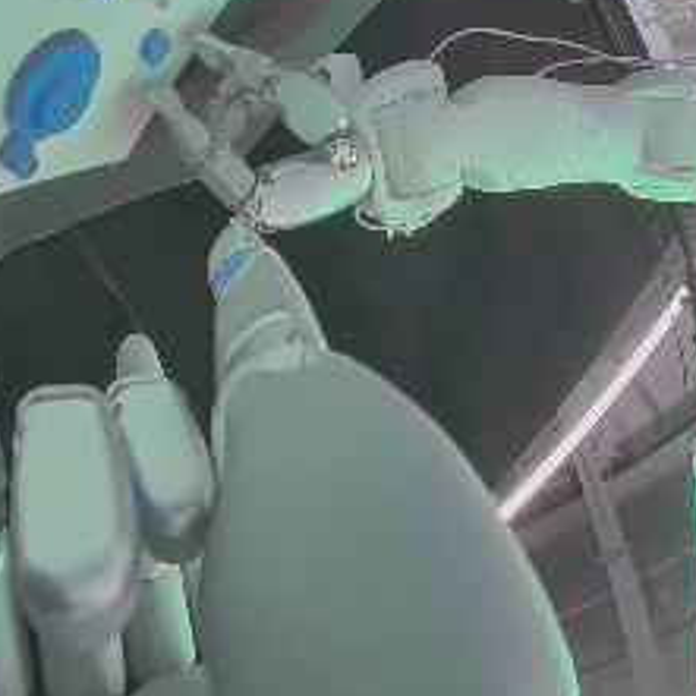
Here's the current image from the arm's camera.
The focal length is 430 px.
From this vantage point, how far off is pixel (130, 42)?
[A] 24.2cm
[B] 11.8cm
[A] 24.2cm
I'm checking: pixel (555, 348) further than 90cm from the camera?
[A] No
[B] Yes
[B] Yes
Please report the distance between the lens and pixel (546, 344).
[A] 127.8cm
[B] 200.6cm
[A] 127.8cm
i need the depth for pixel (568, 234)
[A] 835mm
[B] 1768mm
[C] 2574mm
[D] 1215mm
[D] 1215mm
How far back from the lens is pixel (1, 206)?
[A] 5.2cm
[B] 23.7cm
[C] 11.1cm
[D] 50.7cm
[B] 23.7cm
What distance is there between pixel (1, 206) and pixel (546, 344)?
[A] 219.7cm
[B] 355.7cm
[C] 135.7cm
[C] 135.7cm
